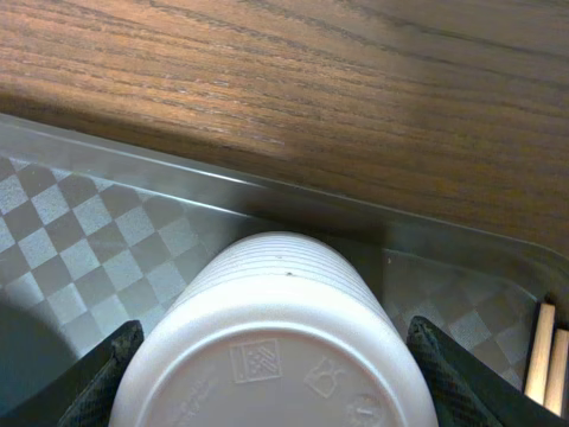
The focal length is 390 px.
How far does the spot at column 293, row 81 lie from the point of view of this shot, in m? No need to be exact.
about 0.16 m
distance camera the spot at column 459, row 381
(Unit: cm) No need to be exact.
about 7 cm
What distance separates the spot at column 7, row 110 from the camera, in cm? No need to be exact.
about 16 cm
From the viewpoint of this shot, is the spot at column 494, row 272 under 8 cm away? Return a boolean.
false
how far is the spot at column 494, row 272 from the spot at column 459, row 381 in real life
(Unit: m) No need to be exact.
about 0.09 m
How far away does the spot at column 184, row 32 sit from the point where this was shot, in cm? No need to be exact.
about 16 cm
